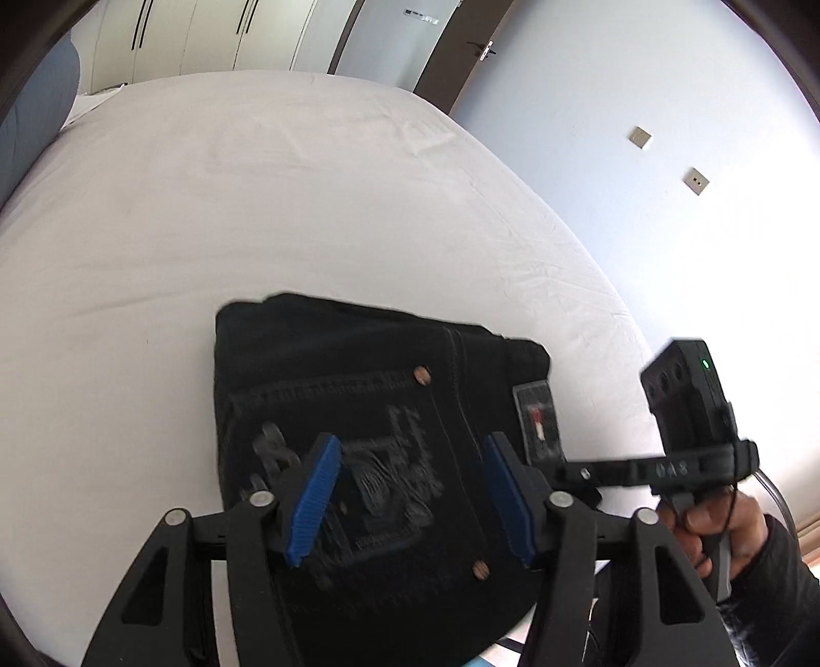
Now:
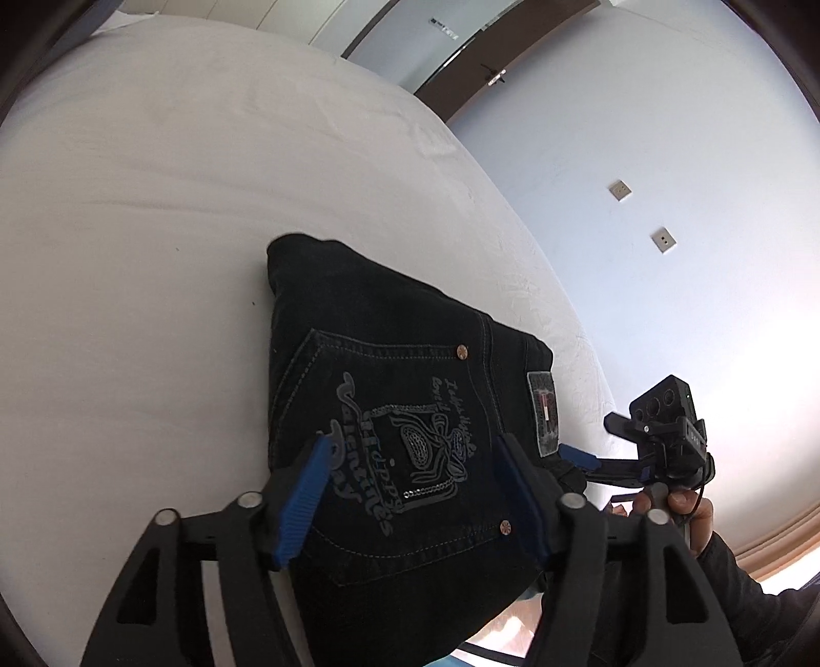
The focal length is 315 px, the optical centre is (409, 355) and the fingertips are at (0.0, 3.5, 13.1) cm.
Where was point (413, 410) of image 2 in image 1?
[367, 446]
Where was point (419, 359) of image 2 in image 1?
[369, 392]
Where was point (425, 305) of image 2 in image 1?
[375, 334]
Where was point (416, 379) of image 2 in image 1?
[367, 413]
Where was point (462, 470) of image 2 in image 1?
[425, 512]
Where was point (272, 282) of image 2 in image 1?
[214, 354]
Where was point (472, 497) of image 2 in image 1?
[439, 541]
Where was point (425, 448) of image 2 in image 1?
[380, 489]
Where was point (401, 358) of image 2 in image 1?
[348, 394]
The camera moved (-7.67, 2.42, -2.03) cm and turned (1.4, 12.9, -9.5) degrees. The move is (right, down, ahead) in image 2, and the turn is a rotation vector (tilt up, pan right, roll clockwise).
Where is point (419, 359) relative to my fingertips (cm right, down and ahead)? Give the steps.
Match in image 1: (369, 392)
Lens distortion: small
Without the rotation = (369, 392) rotated by (-1.4, -12.9, 9.5) degrees = (287, 389)
Parallax in x = 287 − 419 = -132 px
Pixels from centre = 287 − 409 = -122 px
Depth = (focal length × move right − pixels from centre × move ahead) ÷ parallax = (315 × (-7.67) − (-122) × (-2.03)) ÷ (-132) = (-2416.05 − 247.66) ÷ (-132) = -2663.71 ÷ (-132) = 20.2 cm
Right of the camera = (x − centre x) × depth ÷ focal length = (419 − 409) × 20.2 ÷ 315 = 0.6 cm
Down from the camera = (y − centre y) × depth ÷ focal length = (359 − 355) × 20.2 ÷ 315 = 0.3 cm
Offset = (right, down, depth) − fingertips = (0.6, 0.3, 20.2) − (0.0, 3.5, 13.1) = (0.6, -3.2, 7.1) cm
Between the fingers? no
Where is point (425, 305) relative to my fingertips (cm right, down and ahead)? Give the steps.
Match in image 1: (375, 334)
Lens distortion: small
Without the rotation = (375, 334) rotated by (-1.4, -12.9, 9.5) degrees = (304, 329)
Parallax in x = 304 − 425 = -121 px
Pixels from centre = 304 − 409 = -105 px
Depth = (focal length × move right − pixels from centre × move ahead) ÷ parallax = (315 × (-7.67) − (-105) × (-2.03)) ÷ (-121) = (-2416.05 − 213.15) ÷ (-121) = -2629.2 ÷ (-121) = 21.7 cm
Right of the camera = (x − centre x) × depth ÷ focal length = (425 − 409) × 21.7 ÷ 315 = 1.1 cm
Down from the camera = (y − centre y) × depth ÷ focal length = (305 − 355) × 21.7 ÷ 315 = -3.4 cm
Offset = (right, down, depth) − fingertips = (1.1, -3.4, 21.7) − (0.0, 3.5, 13.1) = (1.1, -6.9, 8.6) cm
Between the fingers? no
